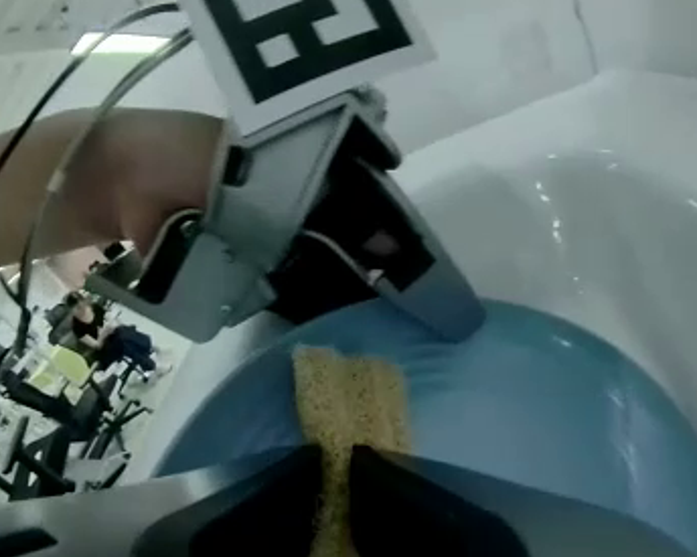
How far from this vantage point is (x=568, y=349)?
0.151m

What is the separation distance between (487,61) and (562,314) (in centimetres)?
26.4

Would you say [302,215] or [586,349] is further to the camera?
[586,349]

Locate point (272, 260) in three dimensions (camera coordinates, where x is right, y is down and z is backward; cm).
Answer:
(-2.7, -0.7, -10.8)

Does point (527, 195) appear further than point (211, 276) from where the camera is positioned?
Yes

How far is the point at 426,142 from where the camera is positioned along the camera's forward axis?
325 millimetres

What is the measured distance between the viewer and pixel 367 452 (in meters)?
0.094

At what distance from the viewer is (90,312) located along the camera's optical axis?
7.223 ft

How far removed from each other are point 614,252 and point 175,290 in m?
0.248

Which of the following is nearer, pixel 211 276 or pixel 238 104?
pixel 238 104

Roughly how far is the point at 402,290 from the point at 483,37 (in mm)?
311

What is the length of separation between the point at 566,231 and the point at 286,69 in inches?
8.20

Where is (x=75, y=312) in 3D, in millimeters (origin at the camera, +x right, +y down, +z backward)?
(-2490, 282, -2219)

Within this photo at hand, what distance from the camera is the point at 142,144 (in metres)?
0.107

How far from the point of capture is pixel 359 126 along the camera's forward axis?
0.299 feet

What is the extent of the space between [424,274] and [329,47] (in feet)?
0.288

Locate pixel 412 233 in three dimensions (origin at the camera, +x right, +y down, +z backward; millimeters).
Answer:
(24, -17, -116)

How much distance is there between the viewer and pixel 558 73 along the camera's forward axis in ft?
0.871

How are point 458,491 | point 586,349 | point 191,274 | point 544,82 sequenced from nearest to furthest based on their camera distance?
point 458,491, point 191,274, point 586,349, point 544,82

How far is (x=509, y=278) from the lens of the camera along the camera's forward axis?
218 millimetres

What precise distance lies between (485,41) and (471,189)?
0.197 m

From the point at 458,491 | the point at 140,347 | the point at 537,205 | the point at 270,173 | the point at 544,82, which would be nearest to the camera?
the point at 458,491

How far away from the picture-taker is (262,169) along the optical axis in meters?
0.091
